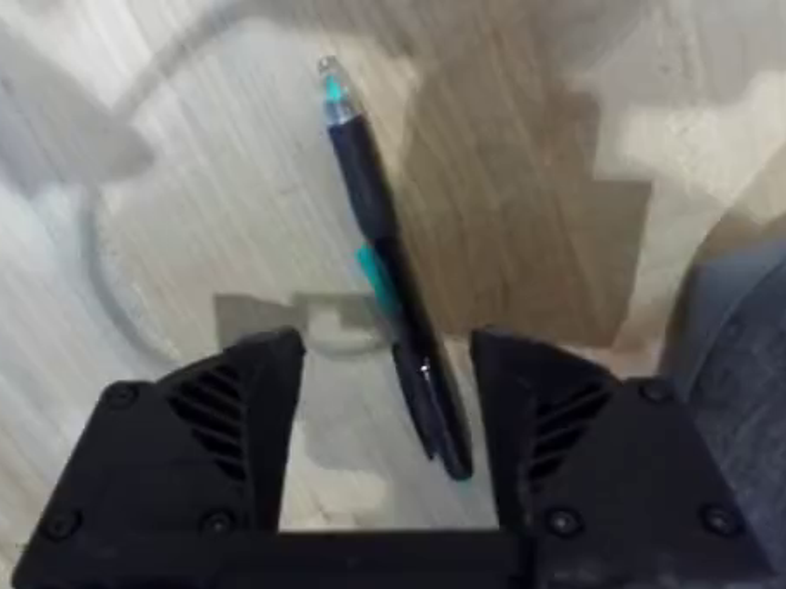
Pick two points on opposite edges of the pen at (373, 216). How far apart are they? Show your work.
Physical size ≈ 14.3 cm
Endpoints: (323, 58), (456, 478)
Size in the image = √((456 − 323)² + (478 − 58)²) = 441 px
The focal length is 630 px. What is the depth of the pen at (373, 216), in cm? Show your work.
Depth = focal length × physical size ÷ size in the image = 630 × 14.3 ÷ 441 = 20.4 cm
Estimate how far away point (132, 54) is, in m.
0.179
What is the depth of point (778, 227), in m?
0.177
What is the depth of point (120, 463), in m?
0.123
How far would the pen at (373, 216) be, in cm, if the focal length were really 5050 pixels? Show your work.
Depth = focal length × physical size ÷ size in the image = 5050 × 14.3 ÷ 441 = 163.8 cm
